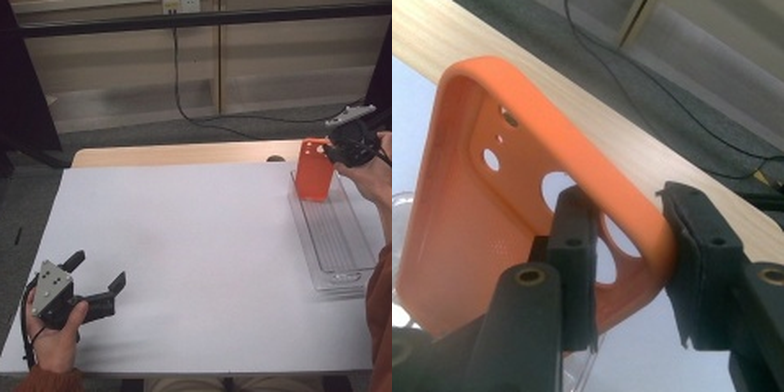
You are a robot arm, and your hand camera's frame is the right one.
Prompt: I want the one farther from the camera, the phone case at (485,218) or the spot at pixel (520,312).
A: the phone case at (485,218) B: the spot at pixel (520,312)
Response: A

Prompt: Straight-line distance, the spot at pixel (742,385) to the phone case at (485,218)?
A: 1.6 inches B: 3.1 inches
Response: B

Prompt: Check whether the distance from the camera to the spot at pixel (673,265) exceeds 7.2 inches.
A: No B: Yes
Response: A

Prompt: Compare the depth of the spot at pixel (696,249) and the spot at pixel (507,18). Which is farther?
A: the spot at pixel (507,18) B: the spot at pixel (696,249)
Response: A

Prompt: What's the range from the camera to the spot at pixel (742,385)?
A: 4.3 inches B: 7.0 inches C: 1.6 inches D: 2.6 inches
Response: D

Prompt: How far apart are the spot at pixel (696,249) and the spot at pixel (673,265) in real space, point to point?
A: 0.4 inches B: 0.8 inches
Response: A

